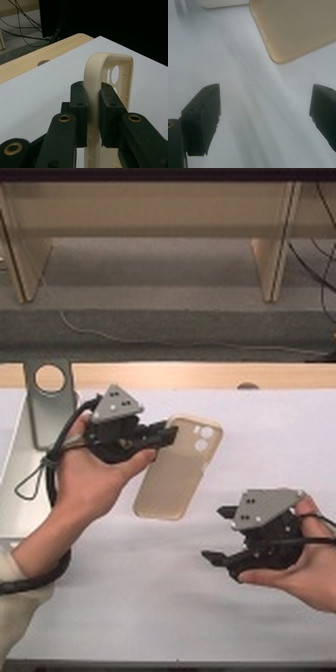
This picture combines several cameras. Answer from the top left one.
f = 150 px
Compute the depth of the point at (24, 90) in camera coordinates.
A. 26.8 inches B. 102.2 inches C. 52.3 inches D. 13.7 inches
D
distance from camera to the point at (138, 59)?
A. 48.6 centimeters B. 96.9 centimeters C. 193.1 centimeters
A
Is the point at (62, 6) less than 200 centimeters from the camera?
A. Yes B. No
A
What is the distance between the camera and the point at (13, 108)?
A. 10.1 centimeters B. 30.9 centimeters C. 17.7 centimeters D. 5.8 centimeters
B
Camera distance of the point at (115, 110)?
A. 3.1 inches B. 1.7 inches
A
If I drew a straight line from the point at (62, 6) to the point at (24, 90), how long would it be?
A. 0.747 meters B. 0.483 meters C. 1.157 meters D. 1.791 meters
C
